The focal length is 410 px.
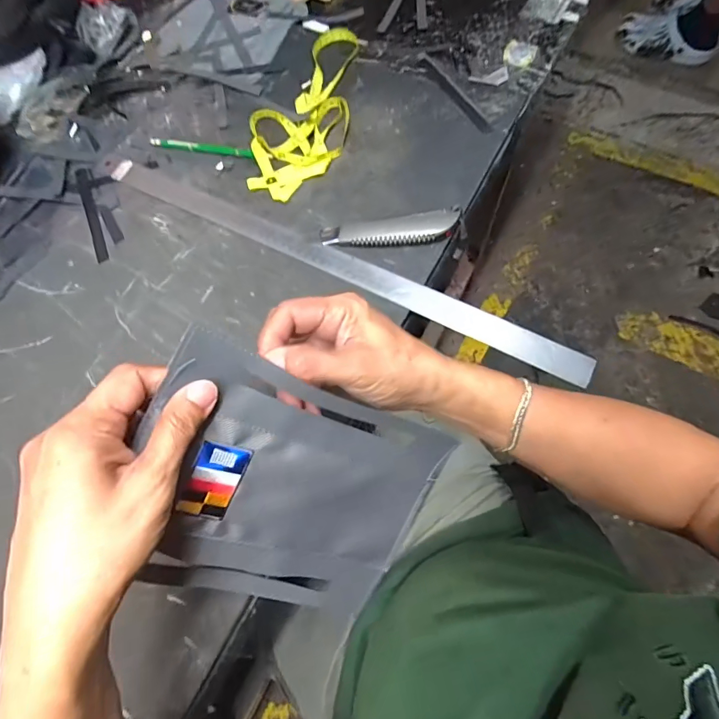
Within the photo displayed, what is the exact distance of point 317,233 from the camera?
1.479ft

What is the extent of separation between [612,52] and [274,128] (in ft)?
5.027

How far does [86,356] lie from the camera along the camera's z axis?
43.0 cm

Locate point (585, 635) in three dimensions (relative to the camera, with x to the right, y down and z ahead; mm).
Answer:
(152, 186, 273)

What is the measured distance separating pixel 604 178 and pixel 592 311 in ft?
1.782

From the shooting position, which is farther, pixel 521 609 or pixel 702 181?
pixel 702 181

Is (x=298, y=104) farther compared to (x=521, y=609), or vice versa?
(x=298, y=104)

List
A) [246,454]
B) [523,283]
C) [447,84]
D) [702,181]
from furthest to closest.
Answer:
1. [702,181]
2. [523,283]
3. [447,84]
4. [246,454]

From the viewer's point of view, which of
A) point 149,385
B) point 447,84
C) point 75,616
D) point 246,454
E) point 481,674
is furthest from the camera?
point 447,84

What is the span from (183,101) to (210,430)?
502 mm

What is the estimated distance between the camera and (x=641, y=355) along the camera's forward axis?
4.144 feet

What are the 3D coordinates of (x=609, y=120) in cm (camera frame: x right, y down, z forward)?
(97.9, -93.6, 159.0)

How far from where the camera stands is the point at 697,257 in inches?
56.27

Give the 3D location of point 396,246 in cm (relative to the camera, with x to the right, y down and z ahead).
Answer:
(4.0, -12.2, 43.8)

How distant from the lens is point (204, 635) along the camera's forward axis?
1.079 ft

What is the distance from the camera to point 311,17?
1.914 feet

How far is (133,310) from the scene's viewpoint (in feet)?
1.454

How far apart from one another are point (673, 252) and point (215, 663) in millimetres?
1783

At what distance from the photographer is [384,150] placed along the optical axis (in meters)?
0.483

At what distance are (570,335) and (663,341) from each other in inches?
11.85

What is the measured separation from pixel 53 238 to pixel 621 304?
1513 millimetres

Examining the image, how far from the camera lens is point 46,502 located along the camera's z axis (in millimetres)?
181
